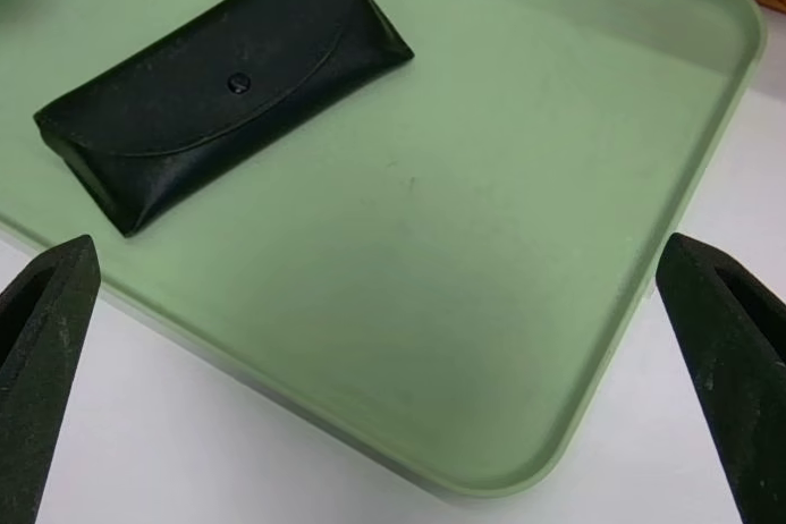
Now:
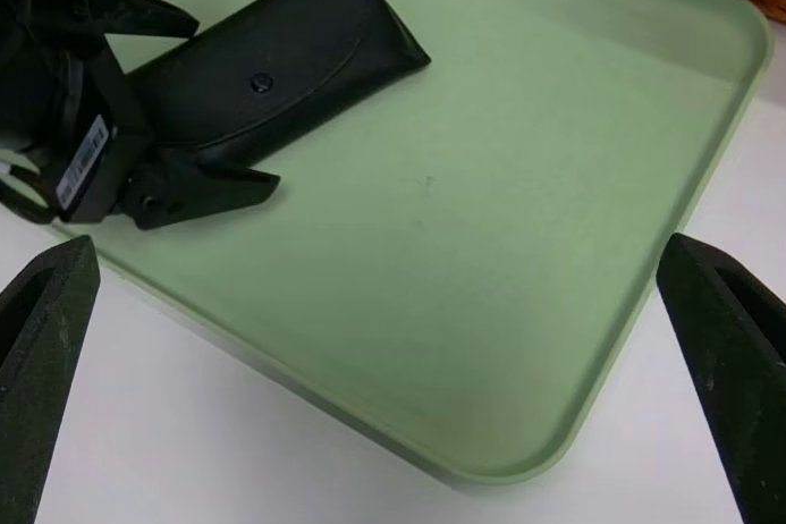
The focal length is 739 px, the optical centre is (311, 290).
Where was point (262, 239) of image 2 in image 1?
[244, 245]
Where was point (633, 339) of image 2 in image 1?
[626, 343]
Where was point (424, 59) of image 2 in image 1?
[407, 54]
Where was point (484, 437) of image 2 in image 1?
[474, 446]
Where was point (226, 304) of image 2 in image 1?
[207, 313]
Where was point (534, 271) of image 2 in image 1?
[523, 274]
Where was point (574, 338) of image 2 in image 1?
[564, 343]
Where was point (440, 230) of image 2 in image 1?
[426, 233]
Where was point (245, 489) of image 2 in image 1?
[230, 504]
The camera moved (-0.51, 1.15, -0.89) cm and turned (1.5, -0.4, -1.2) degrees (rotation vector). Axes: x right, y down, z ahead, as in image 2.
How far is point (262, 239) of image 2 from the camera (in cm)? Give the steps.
In image 1: (244, 245)
Lens distortion: small
With the camera's turn undone = (244, 245) rotated by (-1.5, 0.4, 1.2) degrees = (250, 263)
Shift in y = 263 - 239 = 24 px
Pixels from centre = 263 - 290 = -27 px
Depth = (focal length * move down - pixels from centre * move ahead) / shift = (739 * 1.15 - (-27) * (-0.89)) / 24 = (849.85 - 24.03) / 24 = 825.82 / 24 = 34.4 cm
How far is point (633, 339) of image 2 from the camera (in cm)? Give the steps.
In image 1: (626, 343)
Lens distortion: small
With the camera's turn undone = (626, 343) rotated by (-1.5, 0.4, 1.2) degrees = (631, 369)
Shift in y = 369 - 339 = 30 px
Pixels from centre = 369 - 290 = 79 px
Depth = (focal length * move down - pixels from centre * move ahead) / shift = (739 * 1.15 - 79 * (-0.89)) / 30 = (849.85 - (-70.31)) / 30 = 920.16 / 30 = 30.7 cm
